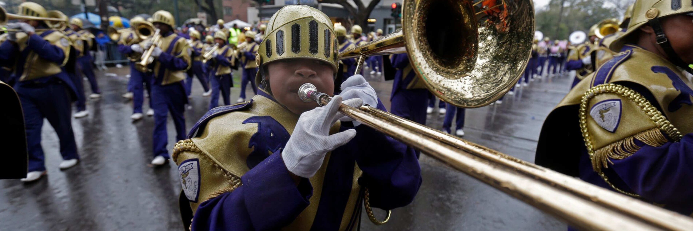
Before the grasp: does the white glove at [315, 138] fit within a 4.9 centimetres grip aperture?
No
Straight-line distance, the brass instrument at [148, 54] to the gold helmet at [297, 37]? No need to be exact. Don't use digits.
Three hundred thirteen centimetres
